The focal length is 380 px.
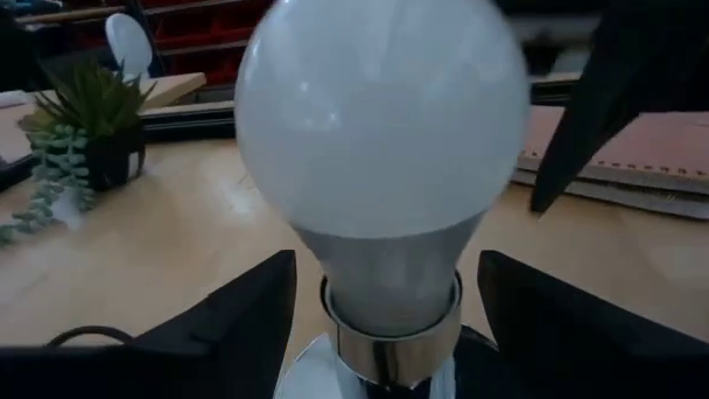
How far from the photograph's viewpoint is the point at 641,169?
244 millimetres

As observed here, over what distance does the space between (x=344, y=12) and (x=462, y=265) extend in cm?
19.3

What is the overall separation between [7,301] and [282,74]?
0.292m

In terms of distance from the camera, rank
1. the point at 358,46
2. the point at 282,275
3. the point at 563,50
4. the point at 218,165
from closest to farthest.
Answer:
the point at 358,46, the point at 282,275, the point at 563,50, the point at 218,165

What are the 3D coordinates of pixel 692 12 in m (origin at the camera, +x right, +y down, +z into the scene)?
(0.107, -0.060, 0.120)

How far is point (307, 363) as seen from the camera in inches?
6.70

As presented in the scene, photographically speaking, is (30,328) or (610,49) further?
(30,328)

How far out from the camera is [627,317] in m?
0.067

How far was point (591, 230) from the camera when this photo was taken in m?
0.242

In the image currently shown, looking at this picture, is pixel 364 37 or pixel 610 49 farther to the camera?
pixel 610 49

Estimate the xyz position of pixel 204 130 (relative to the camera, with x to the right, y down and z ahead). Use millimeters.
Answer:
(-191, -88, 479)

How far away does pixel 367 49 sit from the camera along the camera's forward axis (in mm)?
63

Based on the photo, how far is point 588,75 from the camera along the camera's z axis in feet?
0.449

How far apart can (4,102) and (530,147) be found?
1138 millimetres

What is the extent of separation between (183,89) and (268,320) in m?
0.932

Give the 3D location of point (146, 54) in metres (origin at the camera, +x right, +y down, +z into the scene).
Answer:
(-1.355, -0.944, 2.437)

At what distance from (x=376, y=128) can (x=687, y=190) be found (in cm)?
26.5

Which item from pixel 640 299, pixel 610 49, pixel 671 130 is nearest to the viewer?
pixel 610 49

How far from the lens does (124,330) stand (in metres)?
0.210

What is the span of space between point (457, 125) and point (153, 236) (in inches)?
11.44

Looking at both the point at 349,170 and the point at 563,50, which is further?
the point at 563,50

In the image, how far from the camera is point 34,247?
299 mm

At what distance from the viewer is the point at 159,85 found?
904 mm
